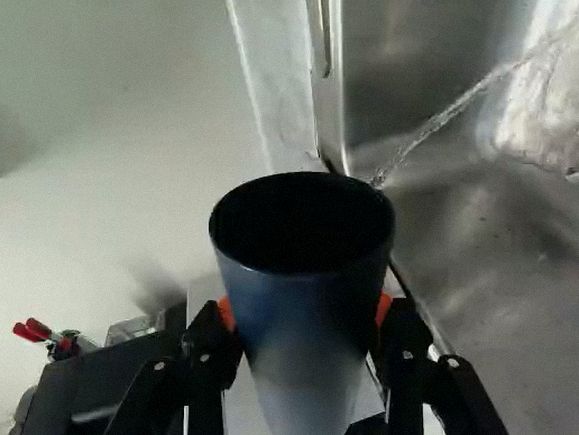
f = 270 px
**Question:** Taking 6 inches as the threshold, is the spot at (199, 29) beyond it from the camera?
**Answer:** yes

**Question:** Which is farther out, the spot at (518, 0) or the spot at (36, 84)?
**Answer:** spot at (36, 84)

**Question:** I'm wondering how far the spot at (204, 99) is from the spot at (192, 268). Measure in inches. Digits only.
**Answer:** 15.2

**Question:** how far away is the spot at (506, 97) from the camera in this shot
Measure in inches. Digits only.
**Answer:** 12.1

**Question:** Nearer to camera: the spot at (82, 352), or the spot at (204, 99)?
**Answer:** spot at (204, 99)

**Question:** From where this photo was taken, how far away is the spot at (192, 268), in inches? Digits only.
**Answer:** 25.7

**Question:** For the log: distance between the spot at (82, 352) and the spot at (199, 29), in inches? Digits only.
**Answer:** 25.9

